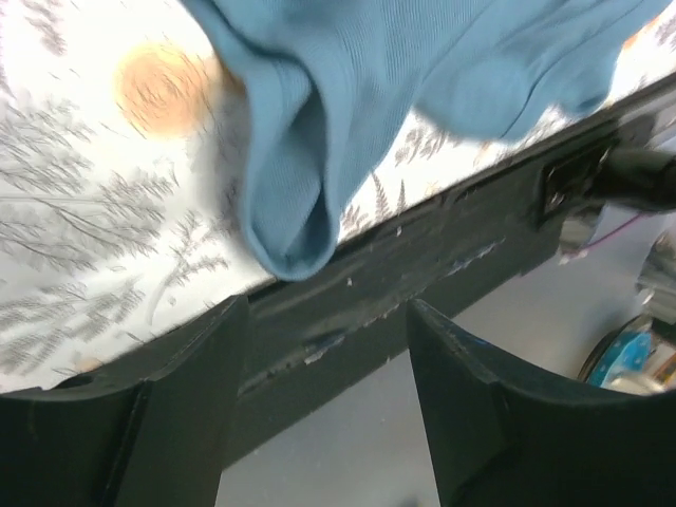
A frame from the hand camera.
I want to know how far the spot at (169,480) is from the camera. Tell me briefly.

3.2 inches, roughly.

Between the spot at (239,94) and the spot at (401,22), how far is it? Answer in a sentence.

That's roughly 3.2 inches.

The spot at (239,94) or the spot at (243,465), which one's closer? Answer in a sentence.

The spot at (239,94) is in front.

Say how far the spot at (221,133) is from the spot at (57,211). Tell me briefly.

Around 3.1 inches, point to point.

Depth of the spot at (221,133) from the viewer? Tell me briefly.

Estimated at 7.8 inches.

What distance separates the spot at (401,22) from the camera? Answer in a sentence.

That's 7.1 inches.

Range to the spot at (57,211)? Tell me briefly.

About 6.8 inches from the camera.

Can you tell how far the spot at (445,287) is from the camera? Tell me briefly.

Approximately 14.1 inches.

